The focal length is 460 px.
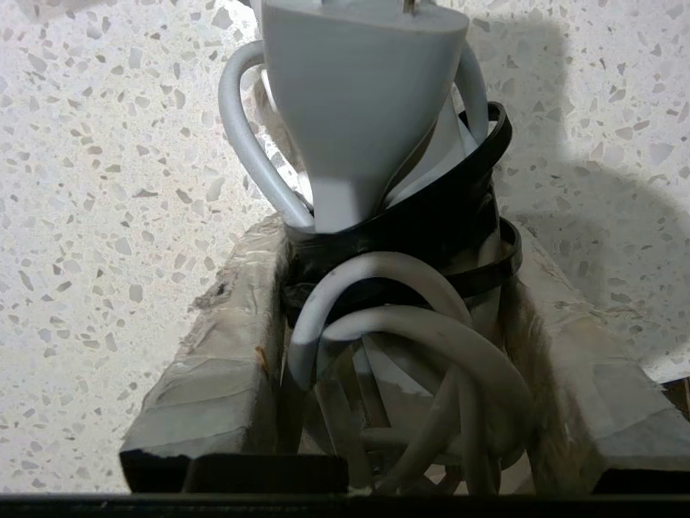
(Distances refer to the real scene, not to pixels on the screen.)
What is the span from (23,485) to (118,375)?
59mm

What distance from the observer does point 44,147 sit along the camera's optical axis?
141mm

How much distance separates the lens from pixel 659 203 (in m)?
0.14

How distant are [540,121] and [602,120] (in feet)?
0.06

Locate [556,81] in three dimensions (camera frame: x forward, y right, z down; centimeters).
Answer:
(13.0, 6.1, -5.1)

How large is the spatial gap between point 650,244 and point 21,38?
19.9cm

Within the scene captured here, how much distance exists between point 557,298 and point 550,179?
5.2 centimetres

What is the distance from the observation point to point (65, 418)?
0.16m

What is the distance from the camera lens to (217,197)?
14.3cm

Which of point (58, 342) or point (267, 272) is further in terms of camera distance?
point (58, 342)

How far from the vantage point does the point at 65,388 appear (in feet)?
0.52

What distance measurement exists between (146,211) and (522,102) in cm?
11.9

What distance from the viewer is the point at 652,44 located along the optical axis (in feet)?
0.42

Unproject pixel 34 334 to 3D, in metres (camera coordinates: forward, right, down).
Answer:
(0.155, -0.104, 0.025)

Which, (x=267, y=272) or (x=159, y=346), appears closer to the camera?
(x=267, y=272)

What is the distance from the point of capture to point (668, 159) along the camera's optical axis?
134 mm

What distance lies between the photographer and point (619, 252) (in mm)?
140

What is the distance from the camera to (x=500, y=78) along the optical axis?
13.1 cm

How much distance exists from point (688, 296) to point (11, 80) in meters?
0.22

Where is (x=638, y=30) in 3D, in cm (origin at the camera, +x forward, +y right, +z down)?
(12.6, 8.3, -6.4)
